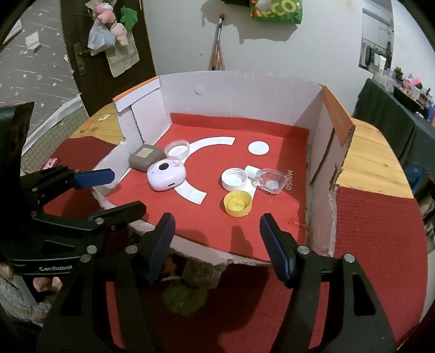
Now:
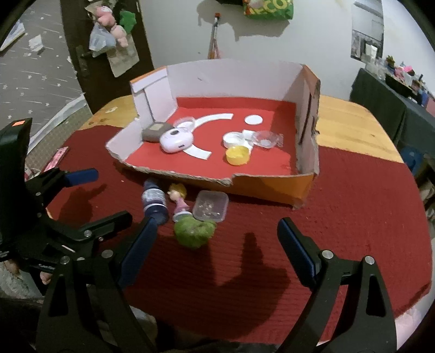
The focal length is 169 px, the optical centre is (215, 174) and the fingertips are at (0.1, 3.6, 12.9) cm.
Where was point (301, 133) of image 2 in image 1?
[315, 173]
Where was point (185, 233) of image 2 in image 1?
[174, 304]
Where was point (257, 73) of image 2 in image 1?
[266, 91]
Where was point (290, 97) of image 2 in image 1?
[303, 123]
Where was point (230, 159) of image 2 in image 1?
[228, 210]
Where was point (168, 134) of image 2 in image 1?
[156, 168]
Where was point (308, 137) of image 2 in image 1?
[324, 189]
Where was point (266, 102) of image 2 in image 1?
[274, 126]
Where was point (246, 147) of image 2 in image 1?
[248, 193]
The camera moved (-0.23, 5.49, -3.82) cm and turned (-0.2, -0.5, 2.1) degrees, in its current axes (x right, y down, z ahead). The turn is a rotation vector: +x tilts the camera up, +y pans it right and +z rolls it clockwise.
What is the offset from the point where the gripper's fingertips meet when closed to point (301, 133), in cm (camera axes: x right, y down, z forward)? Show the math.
In image 1: (315, 173)
Lens distortion: too large to triangulate
Depth by eye ≈ 22.2 cm
Right of the camera ≈ 12.8 cm
Down from the camera ≈ -6.0 cm
Offset = (right, down, depth) − fingertips = (12.8, -6.0, 22.2) − (0.1, 3.6, 12.9) = (12.7, -9.6, 9.3) cm
Between the fingers? no
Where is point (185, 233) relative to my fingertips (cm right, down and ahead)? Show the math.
In image 1: (174, 304)
Lens distortion: too large to triangulate
Depth by eye ≈ 14.6 cm
Right of the camera ≈ -2.7 cm
Down from the camera ≈ 5.4 cm
Offset = (right, down, depth) − fingertips = (-2.7, 5.4, 14.6) − (0.1, 3.6, 12.9) = (-2.8, 1.8, 1.7) cm
Between the fingers? no
